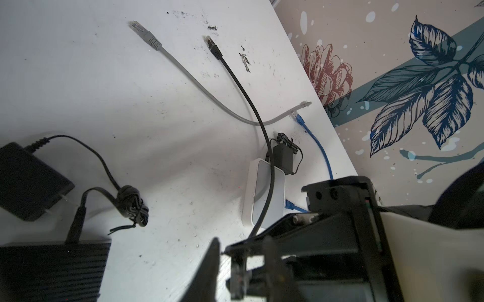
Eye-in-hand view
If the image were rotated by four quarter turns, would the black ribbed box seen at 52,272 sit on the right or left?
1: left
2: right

1

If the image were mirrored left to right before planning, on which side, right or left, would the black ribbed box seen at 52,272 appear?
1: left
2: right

2

